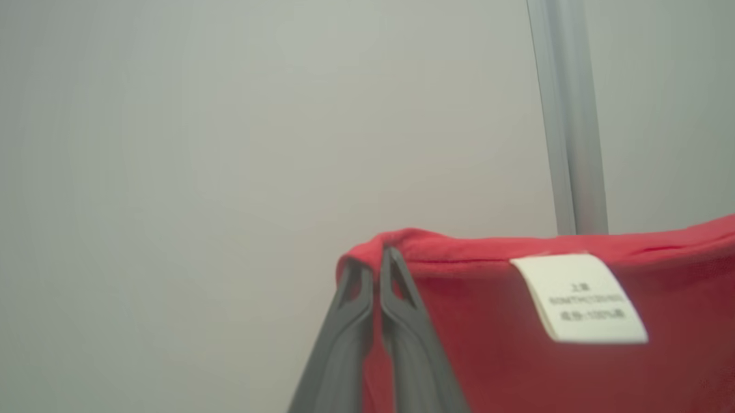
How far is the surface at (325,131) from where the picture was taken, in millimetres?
320
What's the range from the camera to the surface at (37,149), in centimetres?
27
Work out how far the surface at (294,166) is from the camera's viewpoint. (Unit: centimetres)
31
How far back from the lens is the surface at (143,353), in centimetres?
28
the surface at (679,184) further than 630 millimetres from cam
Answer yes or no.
no
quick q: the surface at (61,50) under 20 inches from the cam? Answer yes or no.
yes
